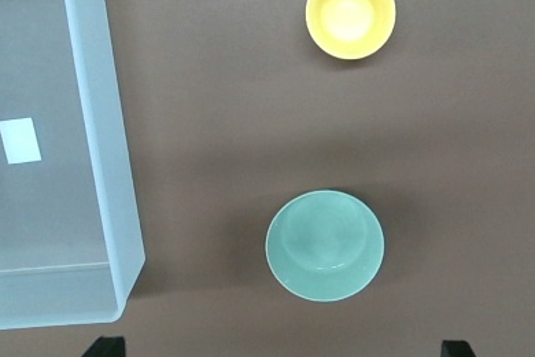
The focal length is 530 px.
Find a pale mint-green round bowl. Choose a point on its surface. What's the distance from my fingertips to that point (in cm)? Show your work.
Where the fingertips would meet: pixel (286, 348), depth ≈ 16.4 cm
Pale mint-green round bowl: pixel (325, 245), depth ≈ 58.7 cm
Forward = object depth − fingertip depth = 58.7 − 16.4 = 42.3 cm
Right of the fingertips ≈ 1.7 cm
Down from the fingertips ≈ 4.5 cm
Total distance = √(forward² + right² + down²) = √(42.3² + 1.7² + 4.5²) = 42.6 cm
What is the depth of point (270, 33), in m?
0.53
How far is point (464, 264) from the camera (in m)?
0.59
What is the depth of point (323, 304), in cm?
60.3
